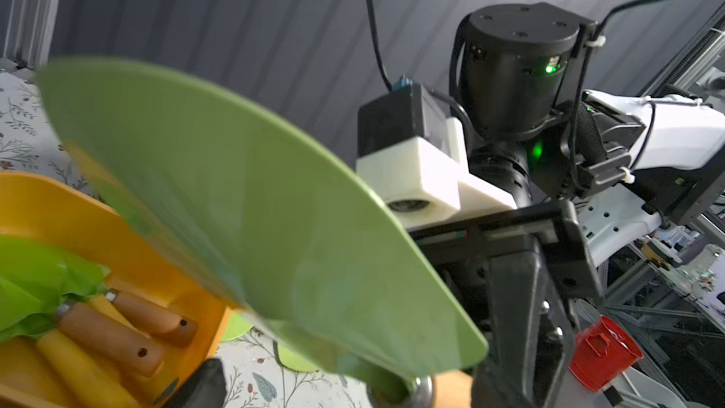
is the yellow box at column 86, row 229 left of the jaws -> yes
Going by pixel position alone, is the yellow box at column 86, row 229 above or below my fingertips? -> above
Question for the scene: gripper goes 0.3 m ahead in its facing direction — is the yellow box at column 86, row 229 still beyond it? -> no
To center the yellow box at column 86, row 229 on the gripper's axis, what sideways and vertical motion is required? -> left by 0.259 m, then down by 0.115 m
